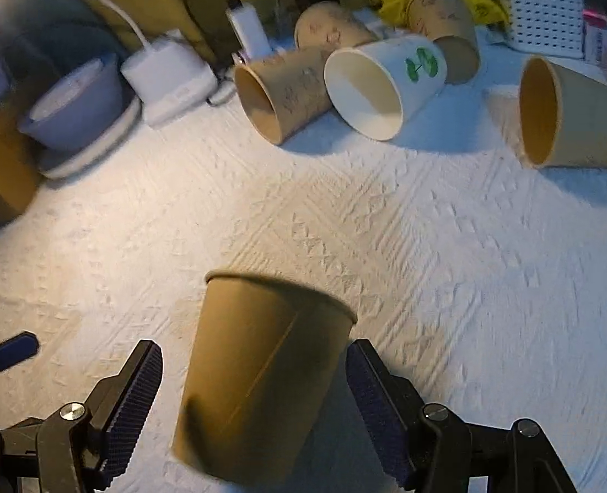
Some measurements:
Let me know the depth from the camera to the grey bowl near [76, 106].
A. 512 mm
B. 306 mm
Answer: B
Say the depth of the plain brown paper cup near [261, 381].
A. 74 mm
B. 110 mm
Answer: B
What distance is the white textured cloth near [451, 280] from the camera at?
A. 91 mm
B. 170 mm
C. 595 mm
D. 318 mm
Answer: B
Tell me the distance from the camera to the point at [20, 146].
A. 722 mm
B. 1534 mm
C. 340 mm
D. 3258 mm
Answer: C
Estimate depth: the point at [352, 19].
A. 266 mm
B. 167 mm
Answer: A
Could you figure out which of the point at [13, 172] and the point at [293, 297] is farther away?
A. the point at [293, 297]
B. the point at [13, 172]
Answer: B
